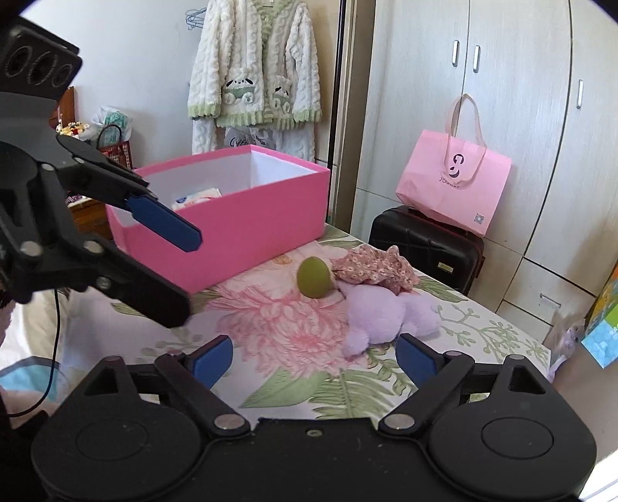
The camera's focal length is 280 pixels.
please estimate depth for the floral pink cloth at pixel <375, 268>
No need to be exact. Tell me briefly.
Around 32 cm.
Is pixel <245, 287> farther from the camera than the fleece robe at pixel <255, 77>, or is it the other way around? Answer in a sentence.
I think the fleece robe at pixel <255, 77>.
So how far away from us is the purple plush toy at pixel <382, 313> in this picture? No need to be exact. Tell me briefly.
Roughly 27 cm.
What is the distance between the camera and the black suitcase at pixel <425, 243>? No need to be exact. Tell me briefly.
80 cm.
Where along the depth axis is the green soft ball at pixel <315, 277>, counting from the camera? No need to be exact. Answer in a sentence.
It's about 32 cm away.
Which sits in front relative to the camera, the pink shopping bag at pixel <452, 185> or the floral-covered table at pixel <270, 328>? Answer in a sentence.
The floral-covered table is nearer.
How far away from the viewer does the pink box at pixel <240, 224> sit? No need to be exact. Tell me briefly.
Approximately 32 cm.
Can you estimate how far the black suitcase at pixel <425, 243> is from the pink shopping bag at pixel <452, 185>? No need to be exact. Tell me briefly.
Close to 20 cm.
